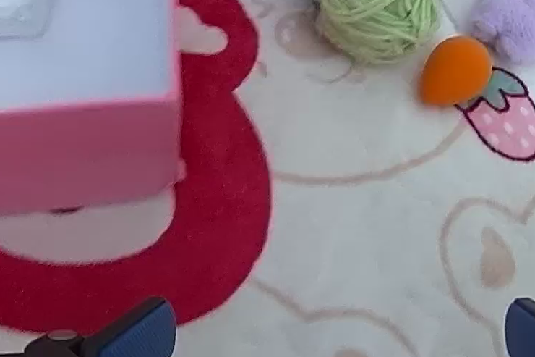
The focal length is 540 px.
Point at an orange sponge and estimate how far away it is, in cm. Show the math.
Location: (458, 69)
Edges: (427, 59), (483, 87)
Apparent size = √((483 − 427)² + (87 − 59)²) = 63 px
True size ≈ 3.9 cm
Distance from the camera = focal length × true size / apparent size = 540 × 3.9 / 63 = 33.4 cm
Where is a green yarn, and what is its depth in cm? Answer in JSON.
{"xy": [377, 13], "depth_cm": 27.6}
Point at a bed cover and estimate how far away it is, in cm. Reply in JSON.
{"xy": [345, 242], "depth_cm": 28.4}
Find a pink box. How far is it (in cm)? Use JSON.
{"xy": [69, 117], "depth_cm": 16.0}
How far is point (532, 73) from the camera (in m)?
0.366
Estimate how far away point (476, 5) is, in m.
0.371
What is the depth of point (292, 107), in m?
0.306
